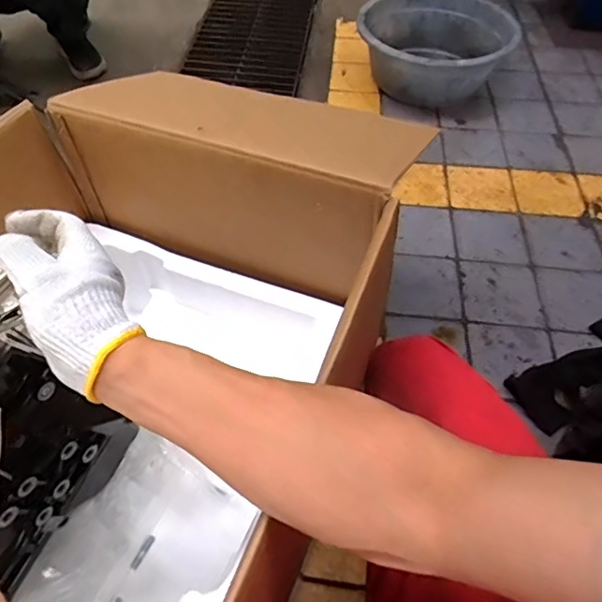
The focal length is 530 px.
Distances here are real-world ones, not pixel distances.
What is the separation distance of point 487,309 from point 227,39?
1320mm

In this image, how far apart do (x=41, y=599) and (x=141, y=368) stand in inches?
18.38

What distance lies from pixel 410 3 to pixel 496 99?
1.339ft

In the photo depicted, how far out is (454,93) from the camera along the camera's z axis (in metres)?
1.52

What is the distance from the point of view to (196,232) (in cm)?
85.5

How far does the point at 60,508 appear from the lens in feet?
2.14

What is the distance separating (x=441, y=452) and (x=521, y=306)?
815mm

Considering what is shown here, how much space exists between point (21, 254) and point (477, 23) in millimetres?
1581

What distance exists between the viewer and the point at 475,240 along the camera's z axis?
117.8cm

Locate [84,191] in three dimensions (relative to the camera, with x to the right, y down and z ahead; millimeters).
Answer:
(-382, -193, 903)

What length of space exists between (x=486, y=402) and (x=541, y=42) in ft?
4.76

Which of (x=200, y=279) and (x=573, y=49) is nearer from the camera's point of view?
(x=200, y=279)

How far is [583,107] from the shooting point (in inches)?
58.02

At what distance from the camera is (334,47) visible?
1693mm

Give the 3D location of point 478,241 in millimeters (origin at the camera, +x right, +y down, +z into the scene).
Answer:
(385, -134, 1178)

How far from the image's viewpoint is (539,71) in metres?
1.58

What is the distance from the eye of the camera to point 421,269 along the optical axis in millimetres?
1154

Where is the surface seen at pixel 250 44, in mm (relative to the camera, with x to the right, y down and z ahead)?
(-175, -896, 1758)

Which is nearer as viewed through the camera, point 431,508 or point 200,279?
point 431,508

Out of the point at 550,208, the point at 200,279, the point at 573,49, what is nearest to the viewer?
the point at 200,279

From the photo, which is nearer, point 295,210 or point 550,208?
point 295,210

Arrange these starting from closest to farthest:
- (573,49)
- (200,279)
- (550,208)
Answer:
(200,279) → (550,208) → (573,49)

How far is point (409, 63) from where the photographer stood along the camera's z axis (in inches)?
53.34
